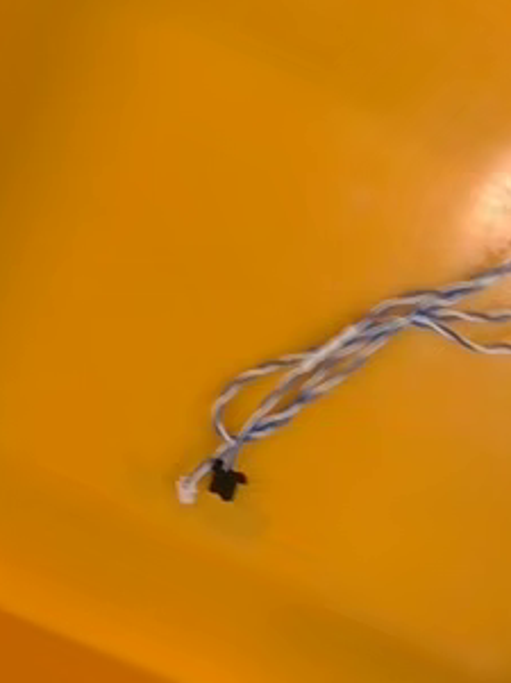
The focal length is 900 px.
Are the camera and the spot at [139, 656] less than 9.2 inches apart? Write 1 for yes and 0 for no.
0
Estimate the distance between the camera and the spot at [253, 105].
10.5 inches.
At what distance from the camera does the spot at [135, 330] appear?
10.9 inches.
distance from camera to the spot at [298, 23]?
10.4 inches.
Say the depth of the spot at [46, 336].
10.8 inches.
